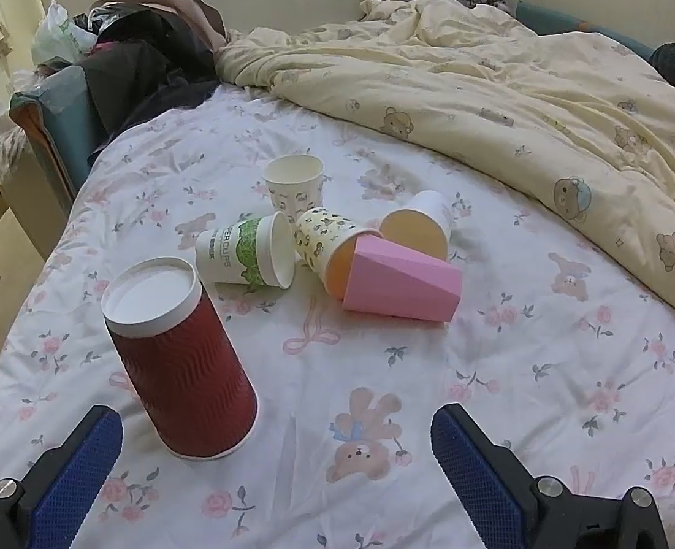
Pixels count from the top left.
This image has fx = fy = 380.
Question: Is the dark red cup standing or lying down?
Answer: The dark red cup is standing upright.

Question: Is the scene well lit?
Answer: Yes, the scene has soft, even indoor light and is clear enough to make out the objects.

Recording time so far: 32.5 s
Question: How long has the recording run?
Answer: 32.5 seconds

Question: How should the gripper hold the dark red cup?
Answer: Gently around its sides, without crushing it.

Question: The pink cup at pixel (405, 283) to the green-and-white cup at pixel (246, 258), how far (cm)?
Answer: 14.0 cm

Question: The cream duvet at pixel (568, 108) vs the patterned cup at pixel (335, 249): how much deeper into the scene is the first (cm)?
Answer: 22.8 cm

